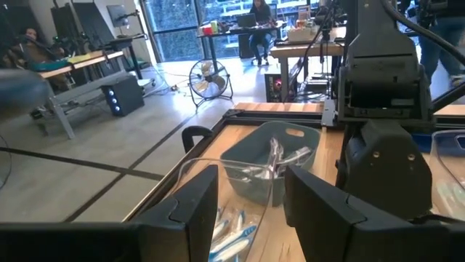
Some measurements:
| TCP to the toothbrush near (245, 232) along tool axis | 22.5 cm |
